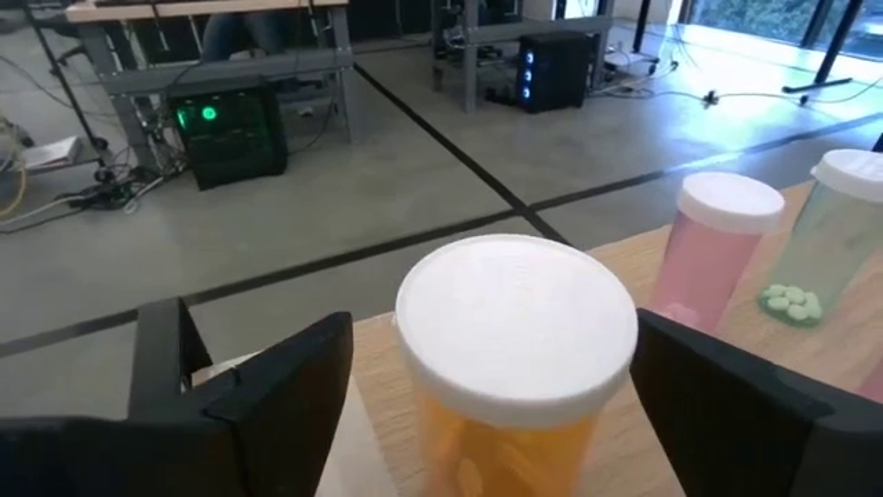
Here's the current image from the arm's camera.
**Distance the end effector must still advance to come level with the white round cap at [847, 171]? No need to be exact.**
About 42 mm

**Sideways and up-down adjustment to point the claw at the white round cap at [847, 171]? No need to be exact.**
Right 115 mm / up 32 mm

